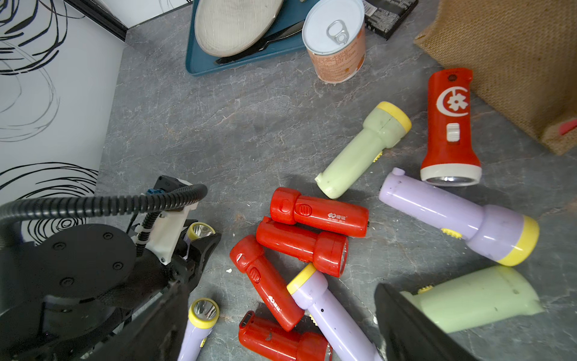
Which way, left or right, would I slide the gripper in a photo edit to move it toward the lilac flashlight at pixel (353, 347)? right
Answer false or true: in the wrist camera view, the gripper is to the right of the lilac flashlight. false
